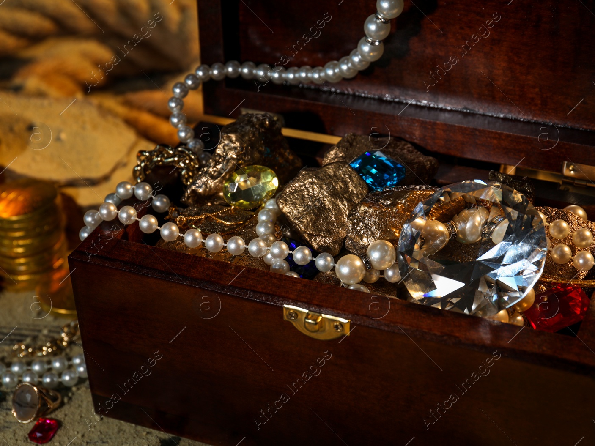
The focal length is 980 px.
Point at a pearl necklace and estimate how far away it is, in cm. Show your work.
Position in the image: (256, 246)
Edges: (88, 211), (399, 273)
Span in pixels = √((399 - 88)² + (273 - 211)²) = 317 px
Physical span ≈ 13.0 cm
Distance from the camera = focal length · physical span / span in pixels = 980 · 13.0 / 317 = 40.2 cm
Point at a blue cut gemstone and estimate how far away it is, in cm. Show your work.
Position in the image: (378, 169)
Edges: (351, 161), (404, 177)
Span in pixels = √((404 - 351)² + (177 - 161)²) = 55 px
Physical span ≈ 2.4 cm
Distance from the camera = focal length · physical span / span in pixels = 980 · 2.4 / 55 = 42.8 cm
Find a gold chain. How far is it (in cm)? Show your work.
Position in the image: (51, 343)
Edges: (17, 355), (79, 332)
Span in pixels = √((79 - 17)² + (355 - 332)²) = 66 px
Physical span ≈ 3.2 cm
Distance from the camera = focal length · physical span / span in pixels = 980 · 3.2 / 66 = 47.5 cm
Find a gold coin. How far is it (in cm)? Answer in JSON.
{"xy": [19, 198], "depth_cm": 50.5}
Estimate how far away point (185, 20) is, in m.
0.571
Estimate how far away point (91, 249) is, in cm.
39.2
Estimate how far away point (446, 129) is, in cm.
45.5
